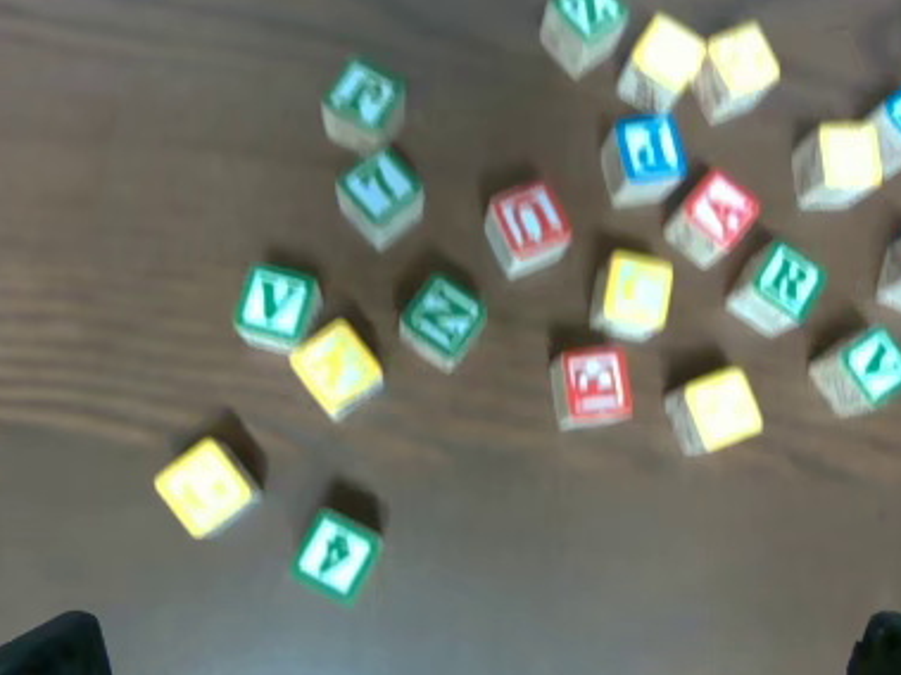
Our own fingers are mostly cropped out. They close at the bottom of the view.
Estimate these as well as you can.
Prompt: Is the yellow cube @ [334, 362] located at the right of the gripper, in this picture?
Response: No

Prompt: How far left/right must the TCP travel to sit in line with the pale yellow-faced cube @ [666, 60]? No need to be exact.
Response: 9 centimetres to the right

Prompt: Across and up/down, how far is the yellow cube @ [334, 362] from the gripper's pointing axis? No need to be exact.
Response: 6 centimetres to the left; 7 centimetres down

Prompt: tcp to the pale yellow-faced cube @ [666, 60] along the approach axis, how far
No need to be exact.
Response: 34 centimetres

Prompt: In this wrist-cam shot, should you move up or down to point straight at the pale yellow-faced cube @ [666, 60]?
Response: Up

